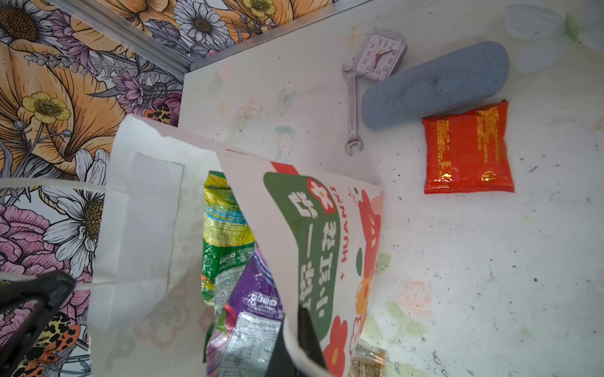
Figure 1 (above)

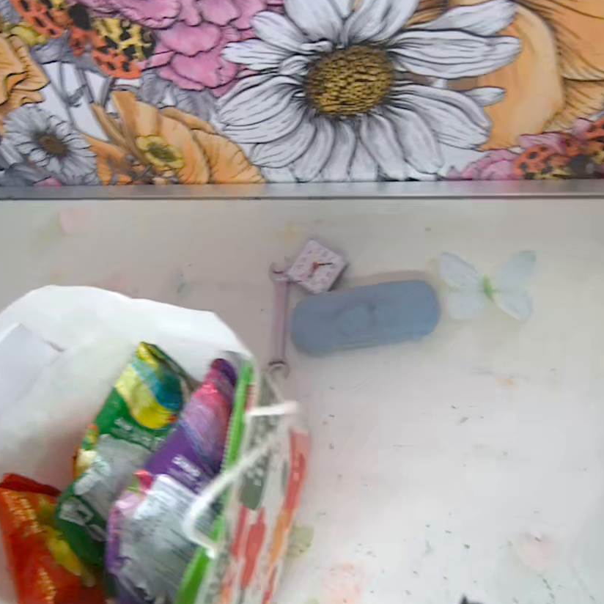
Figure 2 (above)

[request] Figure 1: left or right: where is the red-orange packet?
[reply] right
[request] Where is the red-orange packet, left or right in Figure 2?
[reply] left
